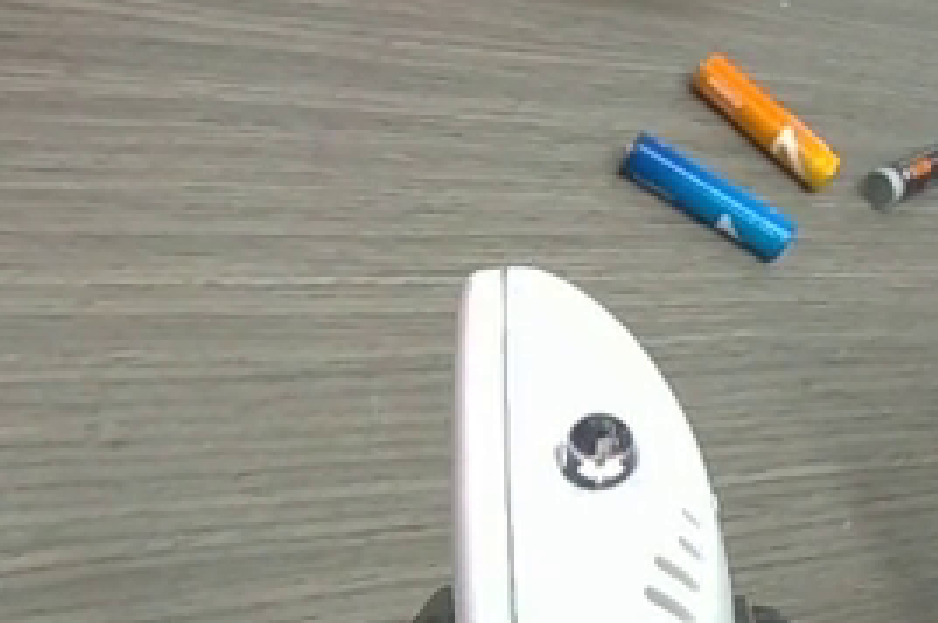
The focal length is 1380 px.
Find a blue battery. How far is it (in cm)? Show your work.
Location: (656, 166)
Opposite edges: (632, 151), (785, 243)
Apparent span = sqrt((785 - 632)^2 + (243 - 151)^2) = 179 px
Real span: about 4.1 cm
Depth = focal length * real span / apparent span = 1380 * 4.1 / 179 = 31.6 cm
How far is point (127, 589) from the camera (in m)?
0.212
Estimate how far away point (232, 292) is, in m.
0.250
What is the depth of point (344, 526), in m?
0.235
